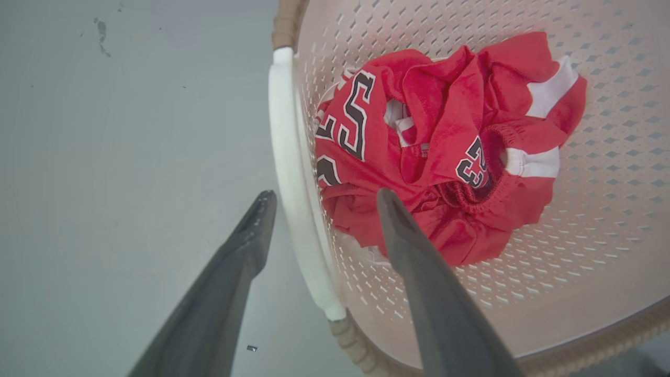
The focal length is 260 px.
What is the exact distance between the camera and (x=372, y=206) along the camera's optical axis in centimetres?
22.2

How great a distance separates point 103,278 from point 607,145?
1.728 feet

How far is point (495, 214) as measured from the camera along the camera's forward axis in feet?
0.761

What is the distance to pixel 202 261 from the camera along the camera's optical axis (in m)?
0.271

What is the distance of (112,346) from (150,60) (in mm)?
314

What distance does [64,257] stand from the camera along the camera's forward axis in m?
0.264

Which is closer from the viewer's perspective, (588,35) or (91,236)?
(588,35)

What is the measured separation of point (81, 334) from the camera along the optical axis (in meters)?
0.265

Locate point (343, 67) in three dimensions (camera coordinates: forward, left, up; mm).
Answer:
(208, -8, 91)

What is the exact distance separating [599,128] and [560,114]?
35 mm

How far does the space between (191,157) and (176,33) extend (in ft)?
0.436

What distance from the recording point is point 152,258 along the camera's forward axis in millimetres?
269

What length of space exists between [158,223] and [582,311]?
0.376 m

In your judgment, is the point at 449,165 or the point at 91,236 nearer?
the point at 449,165

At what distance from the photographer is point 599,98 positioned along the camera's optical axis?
22.9cm

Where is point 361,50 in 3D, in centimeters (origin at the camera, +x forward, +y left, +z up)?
(20.1, -2.2, 10.1)

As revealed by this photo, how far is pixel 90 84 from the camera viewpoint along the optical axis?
26.3 centimetres

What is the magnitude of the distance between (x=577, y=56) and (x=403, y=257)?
292 mm

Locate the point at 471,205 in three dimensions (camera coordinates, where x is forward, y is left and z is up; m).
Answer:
(0.223, -0.120, -0.023)

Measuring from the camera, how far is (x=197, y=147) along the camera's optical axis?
0.271 metres
